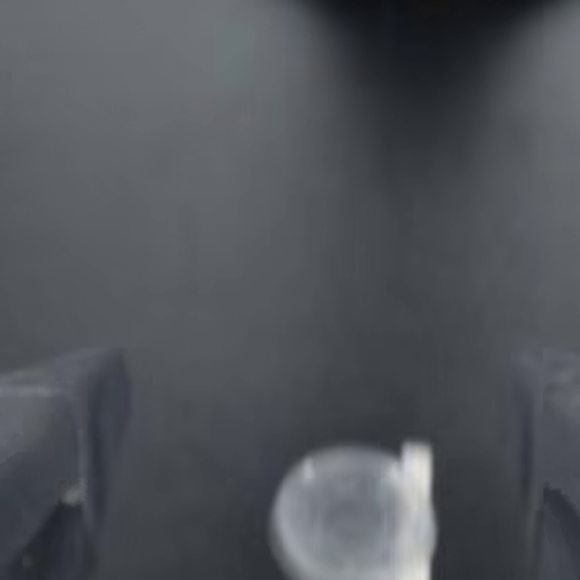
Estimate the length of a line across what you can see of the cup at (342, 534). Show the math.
True span ≈ 4.2 cm
Endpoints: (291, 576), (406, 483)
Apparent span = √((406 - 291)² + (576 - 483)²) = 148 px
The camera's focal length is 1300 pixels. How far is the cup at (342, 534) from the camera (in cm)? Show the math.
Depth = focal length · true span / apparent span = 1300 · 4.2 / 148 = 36.9 cm
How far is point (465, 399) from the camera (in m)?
0.439
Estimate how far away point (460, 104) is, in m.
0.553
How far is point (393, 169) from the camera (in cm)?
52.3
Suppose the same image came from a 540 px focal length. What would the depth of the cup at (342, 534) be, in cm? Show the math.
Depth = focal length · true span / apparent span = 540 · 4.2 / 148 = 15.3 cm
